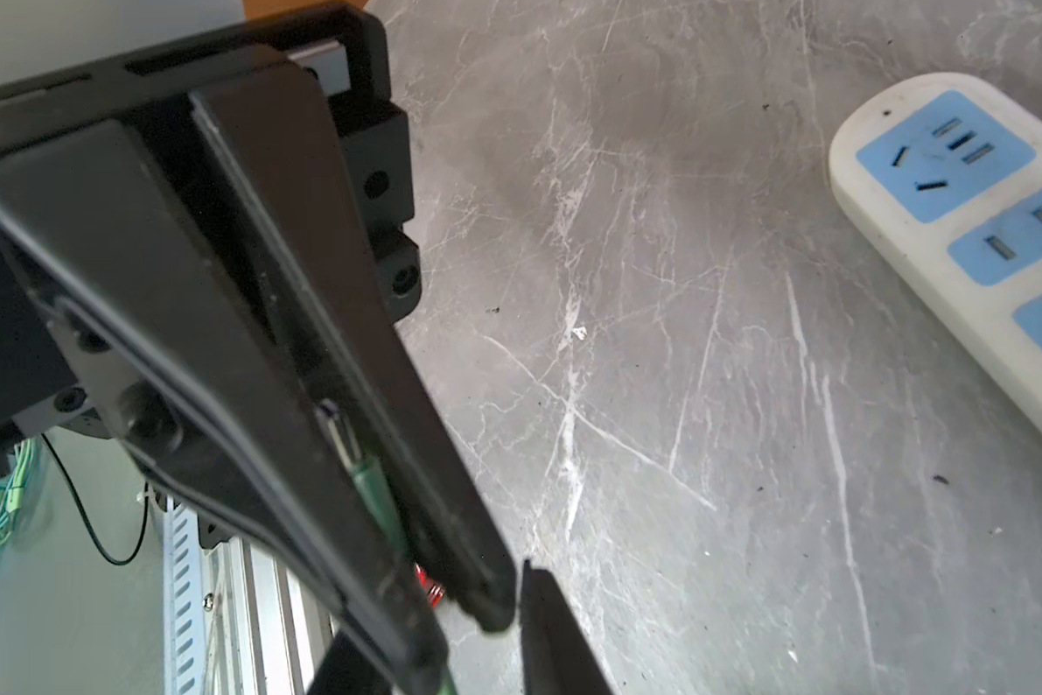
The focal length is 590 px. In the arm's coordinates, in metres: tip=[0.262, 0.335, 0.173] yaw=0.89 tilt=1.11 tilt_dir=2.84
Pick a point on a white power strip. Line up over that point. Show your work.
White power strip: at (1038, 254)
Spot straight below the gripper: (736, 618)
Offset right in the picture ≈ 0.108 m
Offset up in the picture ≈ 0.082 m
Picture right, in the arm's axes = (cos(yaw), sin(yaw)) = (cos(0.89), sin(0.89)) = (0.629, 0.777)
Picture up, in the arm's axes = (-sin(yaw), cos(yaw)) = (-0.777, 0.629)
Move = offset right * picture right + offset up * picture up = 0.108 * (0.629, 0.777) + 0.082 * (-0.777, 0.629) = (0.004, 0.135) m
New position = tip + move = (0.262, 0.335) + (0.004, 0.135) = (0.266, 0.470) m
Distance to move = sqrt(0.004^2 + 0.135^2) = 0.135 m
Lined up already (within 0.02 m)? 0.135 >= 0.02, so no
